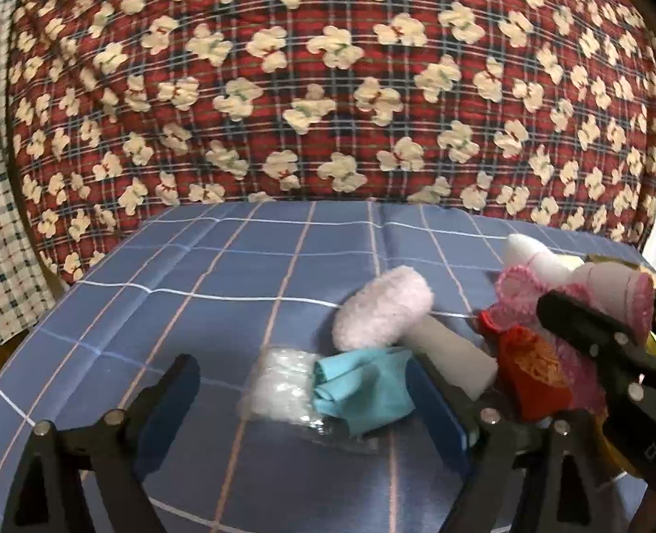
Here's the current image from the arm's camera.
the spot at [96, 94] depth estimate: 336 mm
the spot at [517, 343] depth estimate: 171 mm
the spot at [309, 473] depth estimate: 124 mm
